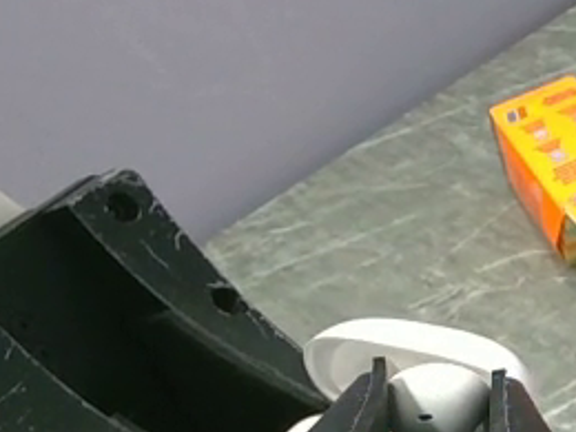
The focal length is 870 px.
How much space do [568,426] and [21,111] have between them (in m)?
0.461

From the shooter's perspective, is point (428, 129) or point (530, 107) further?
point (428, 129)

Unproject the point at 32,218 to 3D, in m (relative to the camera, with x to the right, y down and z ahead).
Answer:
(-0.056, 0.001, 0.213)

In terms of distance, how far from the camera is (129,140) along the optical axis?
748mm

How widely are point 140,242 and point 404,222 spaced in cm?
49.4

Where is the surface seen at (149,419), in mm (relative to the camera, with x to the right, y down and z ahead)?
(-33, 49, 217)

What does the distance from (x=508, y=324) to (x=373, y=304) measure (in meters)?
0.108

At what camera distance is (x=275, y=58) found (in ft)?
2.558

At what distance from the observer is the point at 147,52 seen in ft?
2.395

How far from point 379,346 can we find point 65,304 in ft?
0.253

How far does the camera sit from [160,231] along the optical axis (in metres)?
0.218

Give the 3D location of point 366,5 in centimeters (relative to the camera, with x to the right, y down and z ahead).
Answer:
(7.3, -18.8, 80.2)

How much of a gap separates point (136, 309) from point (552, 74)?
0.647 metres

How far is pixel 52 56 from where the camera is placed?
69.9 centimetres

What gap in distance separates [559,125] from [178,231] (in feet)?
1.428

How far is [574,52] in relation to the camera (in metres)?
0.794

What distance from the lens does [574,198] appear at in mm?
528

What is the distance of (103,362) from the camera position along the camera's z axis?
21.4 cm

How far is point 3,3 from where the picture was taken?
67.2 centimetres
